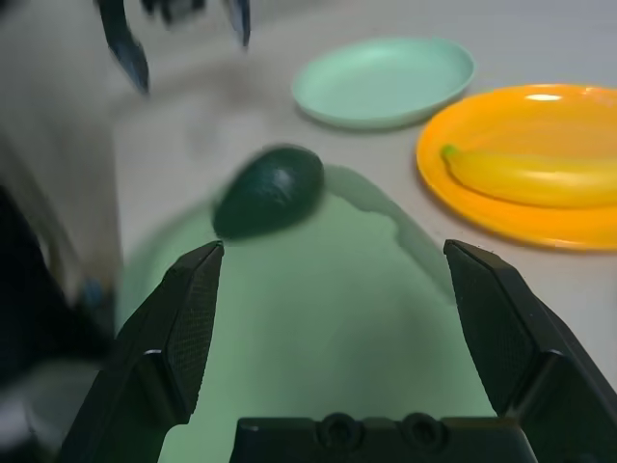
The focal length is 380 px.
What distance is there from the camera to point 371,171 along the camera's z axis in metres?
0.322

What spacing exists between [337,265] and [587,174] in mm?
167

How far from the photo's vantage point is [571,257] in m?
0.223

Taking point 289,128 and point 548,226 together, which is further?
point 289,128

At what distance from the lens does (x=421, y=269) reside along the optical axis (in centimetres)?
23.9

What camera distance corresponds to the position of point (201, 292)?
10.4 cm

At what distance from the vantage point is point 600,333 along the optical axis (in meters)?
0.189

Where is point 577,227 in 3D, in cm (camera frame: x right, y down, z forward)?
(16.9, -0.2, 23.1)

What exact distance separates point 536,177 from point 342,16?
49.9cm

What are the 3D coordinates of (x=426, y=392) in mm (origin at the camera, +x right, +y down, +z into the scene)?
(61, 80, 187)

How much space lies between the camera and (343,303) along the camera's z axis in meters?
0.235

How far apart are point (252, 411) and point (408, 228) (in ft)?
0.509

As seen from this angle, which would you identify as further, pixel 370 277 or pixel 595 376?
pixel 370 277

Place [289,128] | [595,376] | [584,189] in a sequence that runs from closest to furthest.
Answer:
[595,376] < [584,189] < [289,128]

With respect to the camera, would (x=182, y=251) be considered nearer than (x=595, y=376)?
No

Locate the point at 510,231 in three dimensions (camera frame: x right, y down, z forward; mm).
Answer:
(130, 1, 236)

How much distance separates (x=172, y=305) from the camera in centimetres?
9.0

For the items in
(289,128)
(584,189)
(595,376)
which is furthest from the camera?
(289,128)

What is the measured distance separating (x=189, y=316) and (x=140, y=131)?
1.438 feet

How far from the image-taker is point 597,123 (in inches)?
11.46

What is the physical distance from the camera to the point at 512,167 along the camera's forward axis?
0.253m

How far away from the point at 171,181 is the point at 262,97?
0.552 feet

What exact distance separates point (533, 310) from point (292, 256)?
19.9cm
